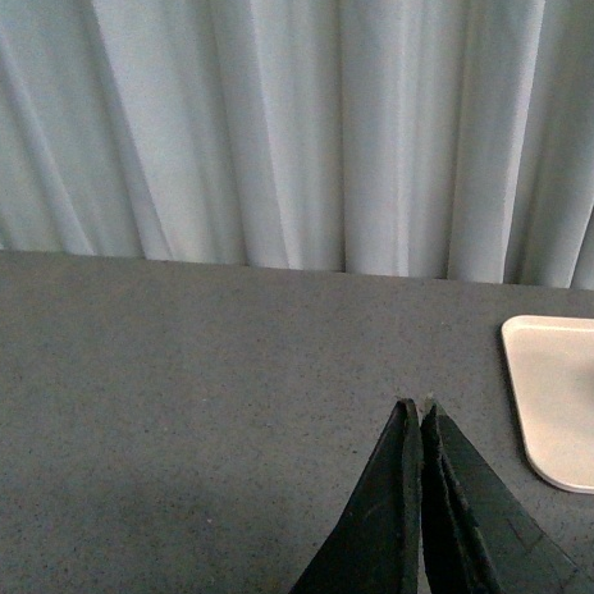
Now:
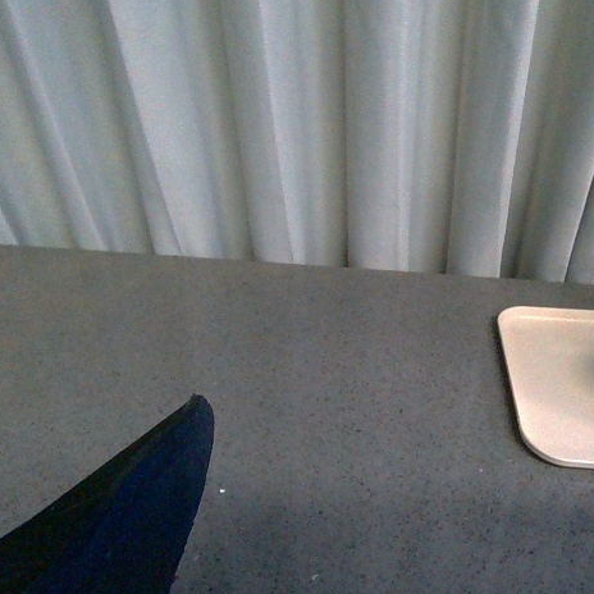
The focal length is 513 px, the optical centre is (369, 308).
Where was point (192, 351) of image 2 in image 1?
[181, 364]
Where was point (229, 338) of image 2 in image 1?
[221, 350]
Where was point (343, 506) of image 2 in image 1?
hidden
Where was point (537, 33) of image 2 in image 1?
[543, 28]
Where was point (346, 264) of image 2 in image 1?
[343, 268]
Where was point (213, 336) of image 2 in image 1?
[203, 347]
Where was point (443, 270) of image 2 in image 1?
[444, 275]
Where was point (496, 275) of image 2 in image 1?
[499, 281]
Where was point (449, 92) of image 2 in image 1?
[451, 90]
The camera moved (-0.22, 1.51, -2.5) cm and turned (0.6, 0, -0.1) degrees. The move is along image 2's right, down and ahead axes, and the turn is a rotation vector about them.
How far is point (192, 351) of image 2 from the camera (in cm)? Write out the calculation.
Match in image 1: (181, 364)
Lens distortion: small
With the camera's turn undone = (181, 364) rotated by (-0.6, 0, 0.1) degrees = (181, 369)
Shift in y = 369 - 351 = 18 px
Pixels from centre = 369 - 308 = 61 px
Depth = (focal length * move down - pixels from centre * move ahead) / shift = (513 * 1.51 - 61 * (-2.5)) / 18 = (774.63 - (-152.5)) / 18 = 927.13 / 18 = 51.5 cm
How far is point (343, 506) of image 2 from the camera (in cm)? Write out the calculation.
Match in image 1: hidden, so can't triangulate
Depth by eye: about 36.0 cm
